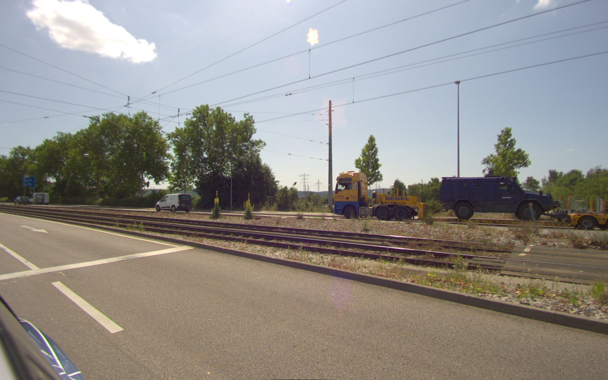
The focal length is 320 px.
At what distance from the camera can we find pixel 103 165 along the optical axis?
5833cm

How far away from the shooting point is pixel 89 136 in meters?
55.4

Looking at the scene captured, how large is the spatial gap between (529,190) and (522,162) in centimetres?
884

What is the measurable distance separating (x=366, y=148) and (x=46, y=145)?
79747 mm

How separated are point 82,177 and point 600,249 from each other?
81140mm

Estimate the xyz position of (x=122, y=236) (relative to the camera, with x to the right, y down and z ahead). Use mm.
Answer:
(-6061, 1589, 10839)

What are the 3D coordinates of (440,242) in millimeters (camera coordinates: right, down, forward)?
(4792, 1755, 10703)

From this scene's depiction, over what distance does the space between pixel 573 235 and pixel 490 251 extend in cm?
389

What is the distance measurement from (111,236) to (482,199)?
21336 mm

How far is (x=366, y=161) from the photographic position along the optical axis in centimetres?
3300

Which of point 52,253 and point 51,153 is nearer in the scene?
point 52,253

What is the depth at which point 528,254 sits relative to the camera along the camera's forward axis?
7.80m

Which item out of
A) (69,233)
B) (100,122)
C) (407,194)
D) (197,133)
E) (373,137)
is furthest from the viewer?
(100,122)

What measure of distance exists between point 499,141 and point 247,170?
27363 mm

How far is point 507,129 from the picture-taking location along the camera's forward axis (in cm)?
2833

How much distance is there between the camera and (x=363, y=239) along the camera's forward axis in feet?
37.5

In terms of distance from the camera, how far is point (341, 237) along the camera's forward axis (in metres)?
12.0

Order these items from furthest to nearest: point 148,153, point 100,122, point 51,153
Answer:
point 51,153
point 100,122
point 148,153

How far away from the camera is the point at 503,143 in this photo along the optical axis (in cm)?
2856

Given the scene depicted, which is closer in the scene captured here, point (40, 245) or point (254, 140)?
point (40, 245)

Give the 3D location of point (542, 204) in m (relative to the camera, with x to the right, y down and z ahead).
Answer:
(14.99, 0.92, 19.45)

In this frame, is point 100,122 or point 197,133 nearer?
point 197,133

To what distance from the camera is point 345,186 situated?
2564 cm
